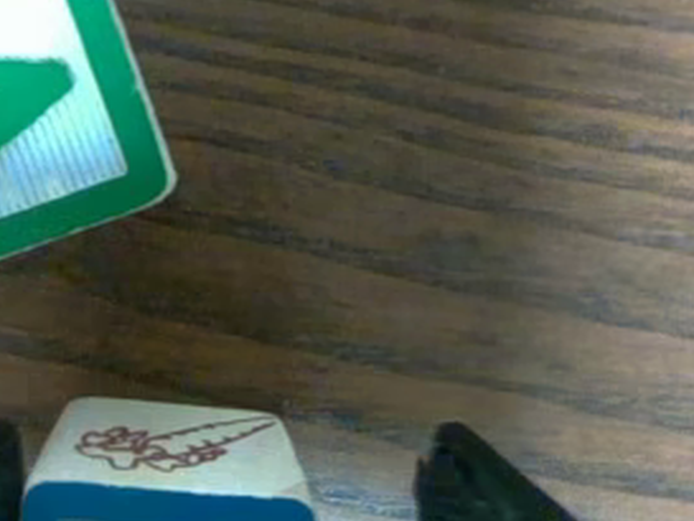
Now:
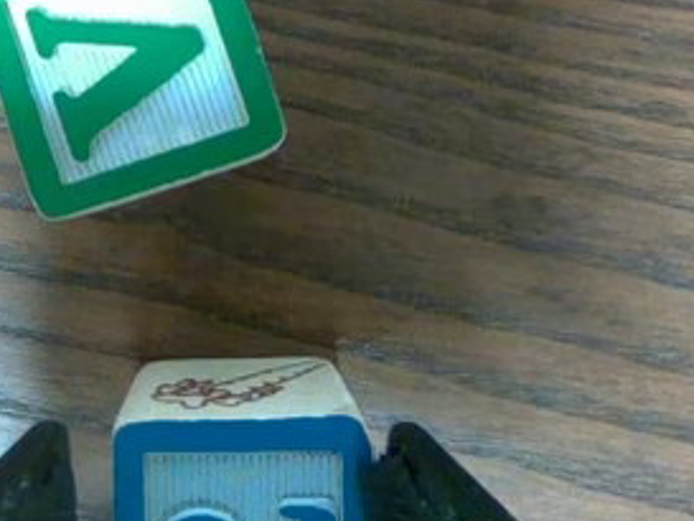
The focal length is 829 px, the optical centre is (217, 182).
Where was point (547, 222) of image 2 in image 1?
[481, 260]
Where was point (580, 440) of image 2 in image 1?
hidden
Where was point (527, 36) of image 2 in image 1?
[453, 56]
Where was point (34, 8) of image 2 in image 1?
out of view
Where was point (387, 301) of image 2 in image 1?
[307, 352]
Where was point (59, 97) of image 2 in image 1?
out of view
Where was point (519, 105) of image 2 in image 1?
[447, 132]
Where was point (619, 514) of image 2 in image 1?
out of view
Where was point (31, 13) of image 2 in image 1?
out of view
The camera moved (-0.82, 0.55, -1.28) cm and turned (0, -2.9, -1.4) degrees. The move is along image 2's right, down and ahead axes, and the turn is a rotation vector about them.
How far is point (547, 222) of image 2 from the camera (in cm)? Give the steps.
In image 1: (481, 260)
Lens distortion: small
With the camera's turn undone = (481, 260) rotated by (0, 2.9, 1.4) degrees = (526, 268)
Shift in y = 268 - 222 = 46 px
Pixels from centre = 268 - 182 = 86 px
Depth = (focal length × move down - pixels from centre × move ahead) / shift = (829 × 0.55 - 86 × (-1.28)) / 46 = (455.95 - (-110.08)) / 46 = 566.03 / 46 = 12.3 cm
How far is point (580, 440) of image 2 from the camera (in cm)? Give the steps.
In image 1: hidden, so can't triangulate
Depth by eye ≈ 12.2 cm
